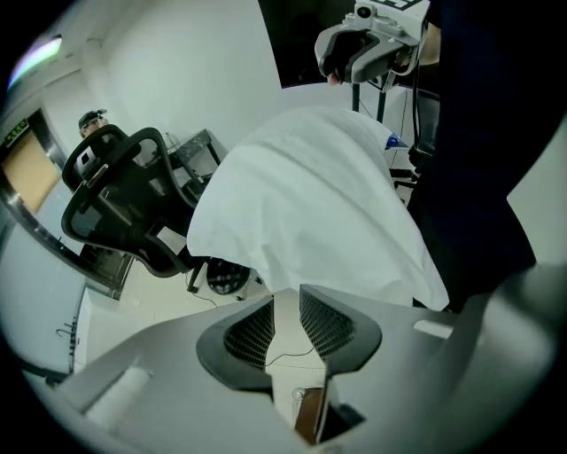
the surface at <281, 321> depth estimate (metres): 0.733
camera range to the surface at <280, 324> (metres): 0.721
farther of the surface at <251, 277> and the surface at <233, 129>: surface at <233, 129>
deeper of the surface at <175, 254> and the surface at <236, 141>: surface at <236, 141>
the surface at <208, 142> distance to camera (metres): 1.156
